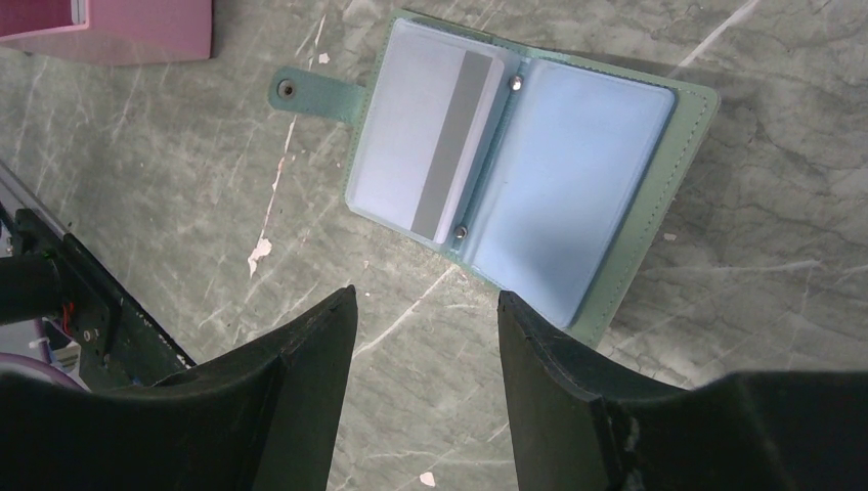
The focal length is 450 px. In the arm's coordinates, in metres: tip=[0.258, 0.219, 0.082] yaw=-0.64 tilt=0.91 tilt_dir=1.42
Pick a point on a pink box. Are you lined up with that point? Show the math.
Pink box: at (91, 31)
Where the gripper would land if lowered vertically: (494, 274)
Offset right in the image ≈ -0.210 m
Offset up in the image ≈ 0.125 m
Image right, in the arm's axes = (cos(yaw), sin(yaw)) = (cos(-0.64), sin(-0.64)) = (0.802, -0.597)
Image up, in the arm's axes = (-sin(yaw), cos(yaw)) = (0.597, 0.802)
Move = offset right * image right + offset up * image up = -0.210 * (0.802, -0.597) + 0.125 * (0.597, 0.802) = (-0.094, 0.226) m
Goal = tip + move = (0.258, 0.219) + (-0.094, 0.226) = (0.164, 0.445) m
Distance to move = sqrt((-0.094)^2 + 0.226^2) = 0.245 m
Lined up (within 0.02 m)? 0.245 >= 0.02, so no
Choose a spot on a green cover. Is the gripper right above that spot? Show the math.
Green cover: at (327, 97)
Where the gripper would land if lowered vertically: (494, 274)
Offset right in the image ≈ -0.092 m
Offset up in the image ≈ 0.086 m
Image right, in the arm's axes = (cos(yaw), sin(yaw)) = (cos(-0.64), sin(-0.64)) = (0.802, -0.597)
Image up, in the arm's axes = (-sin(yaw), cos(yaw)) = (0.597, 0.802)
Move = offset right * image right + offset up * image up = -0.092 * (0.802, -0.597) + 0.086 * (0.597, 0.802) = (-0.022, 0.124) m
Goal = tip + move = (0.258, 0.219) + (-0.022, 0.124) = (0.236, 0.343) m
Distance to move = sqrt((-0.022)^2 + 0.124^2) = 0.126 m
Lined up (within 0.02 m)? 0.126 >= 0.02, so no
